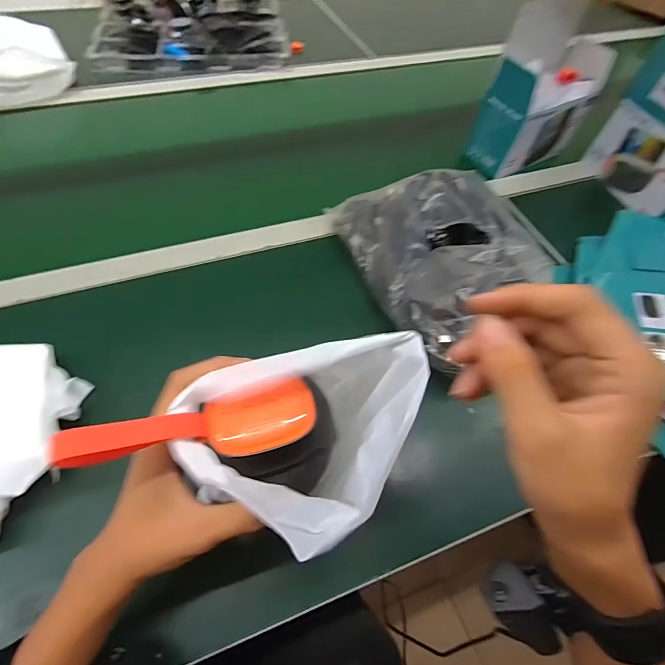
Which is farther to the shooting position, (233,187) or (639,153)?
(233,187)

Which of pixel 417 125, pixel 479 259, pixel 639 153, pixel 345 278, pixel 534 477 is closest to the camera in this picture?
pixel 534 477

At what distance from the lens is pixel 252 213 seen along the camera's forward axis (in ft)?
2.72

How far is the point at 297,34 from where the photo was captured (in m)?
1.03

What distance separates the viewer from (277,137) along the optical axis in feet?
2.59

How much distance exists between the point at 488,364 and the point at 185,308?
1.235ft

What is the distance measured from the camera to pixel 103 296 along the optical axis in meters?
0.44

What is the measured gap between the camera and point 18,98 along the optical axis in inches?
25.30

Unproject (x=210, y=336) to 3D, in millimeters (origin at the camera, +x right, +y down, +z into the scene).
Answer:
(-152, 5, 462)

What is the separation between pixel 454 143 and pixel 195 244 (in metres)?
0.54

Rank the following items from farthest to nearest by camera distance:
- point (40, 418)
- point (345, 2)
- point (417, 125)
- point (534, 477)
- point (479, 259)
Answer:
point (345, 2) > point (417, 125) > point (479, 259) > point (40, 418) > point (534, 477)

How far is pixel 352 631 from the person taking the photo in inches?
15.68

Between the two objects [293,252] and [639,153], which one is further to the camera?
[639,153]

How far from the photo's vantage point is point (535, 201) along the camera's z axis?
770 millimetres

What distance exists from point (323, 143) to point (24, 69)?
1.789 feet

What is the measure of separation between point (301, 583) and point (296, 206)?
28.14 inches

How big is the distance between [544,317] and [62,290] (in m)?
0.49

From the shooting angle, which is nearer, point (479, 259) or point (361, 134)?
point (479, 259)

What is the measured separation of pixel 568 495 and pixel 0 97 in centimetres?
94.2

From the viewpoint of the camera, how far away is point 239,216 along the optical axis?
0.82m

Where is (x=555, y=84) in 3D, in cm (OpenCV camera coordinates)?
(34.8, -38.7, 63.0)

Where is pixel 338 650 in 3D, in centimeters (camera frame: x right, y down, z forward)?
(0.6, 33.7, 38.7)

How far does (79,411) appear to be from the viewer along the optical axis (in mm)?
341
